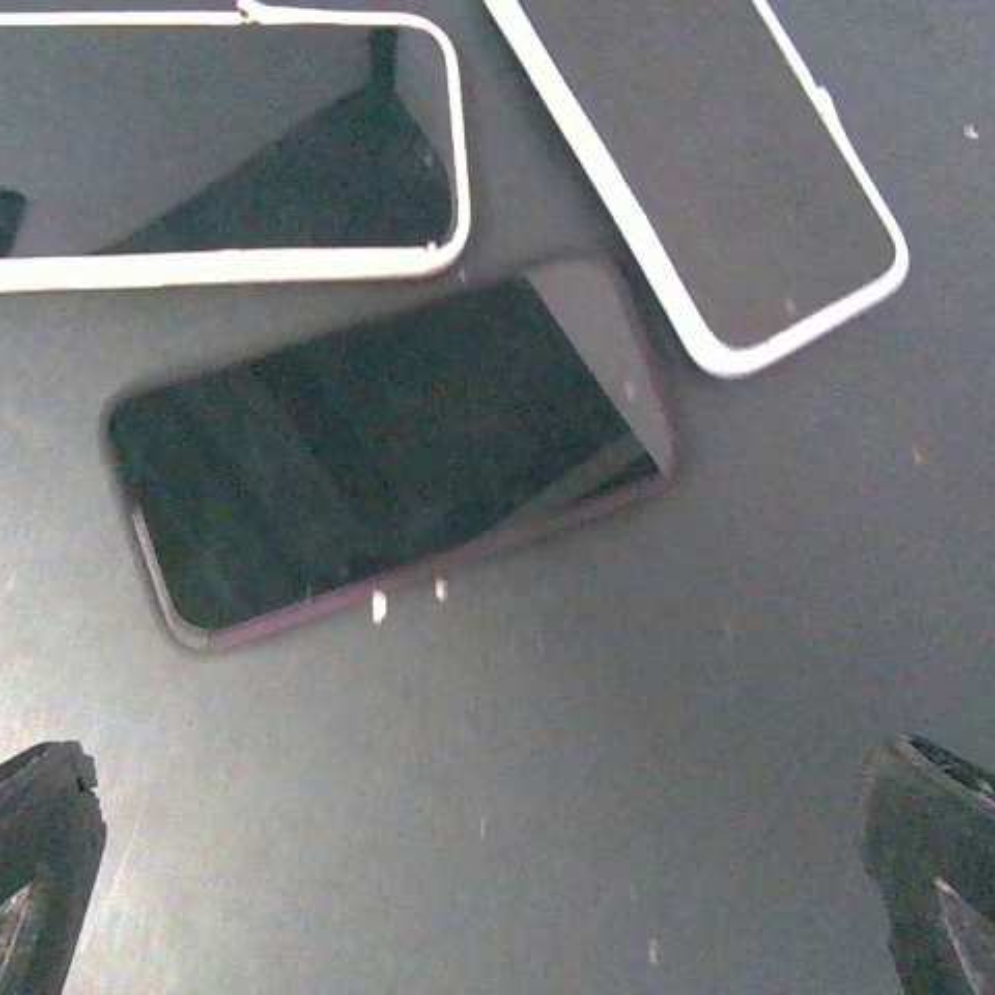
Check whether the width of the black phone at column 305, row 475 is under 0.04 metres.
=> Nope.
What would the black phone at column 305, row 475 measure tip to tip in metres? A rough figure will do.
=> 0.15 metres.
